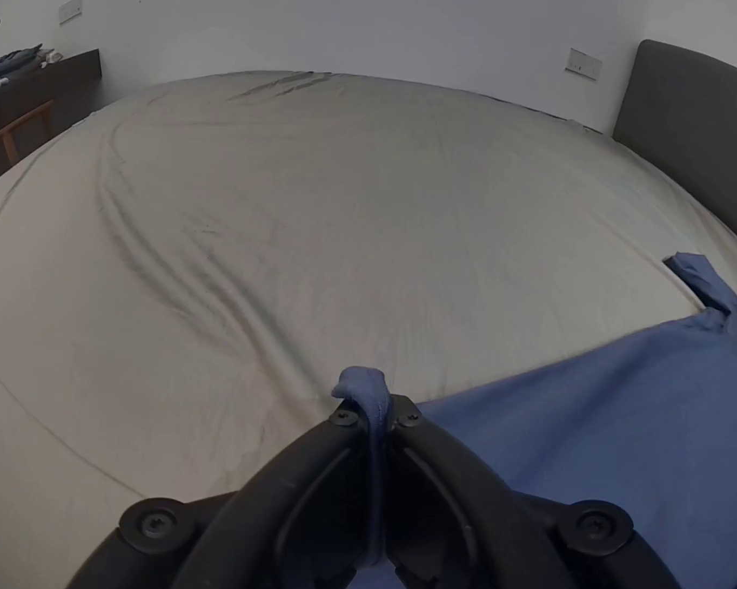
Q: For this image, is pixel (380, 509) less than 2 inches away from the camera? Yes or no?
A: No
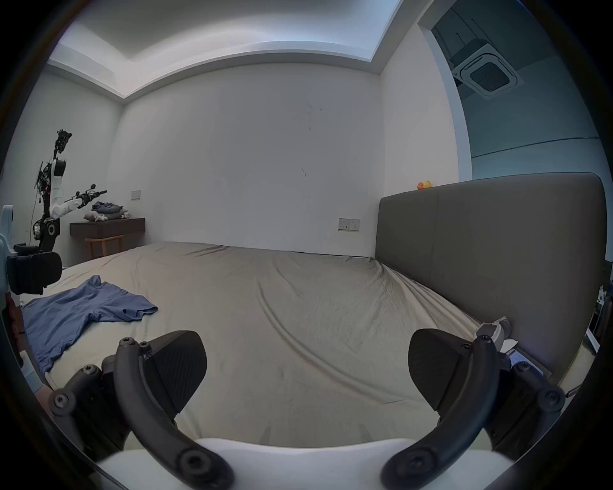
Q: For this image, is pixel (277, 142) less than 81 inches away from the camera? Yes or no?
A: Yes
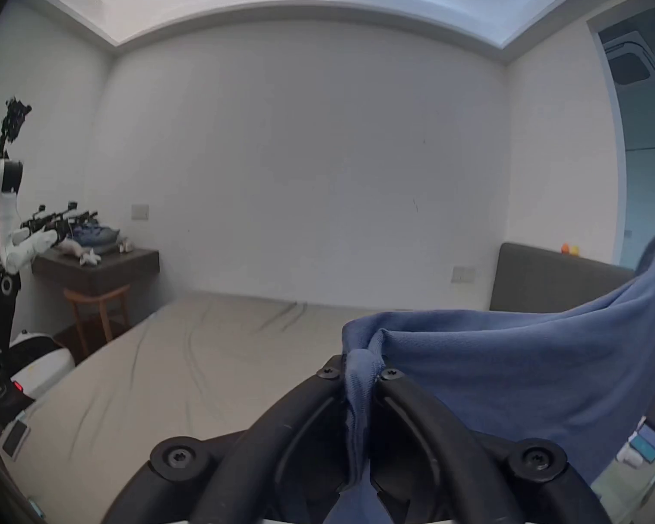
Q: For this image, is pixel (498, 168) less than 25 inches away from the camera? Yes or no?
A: No
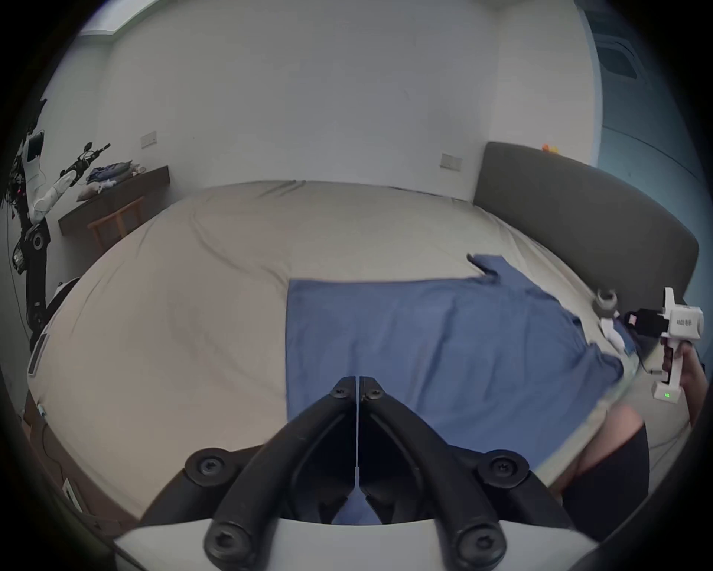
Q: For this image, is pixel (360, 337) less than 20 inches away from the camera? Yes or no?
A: Yes
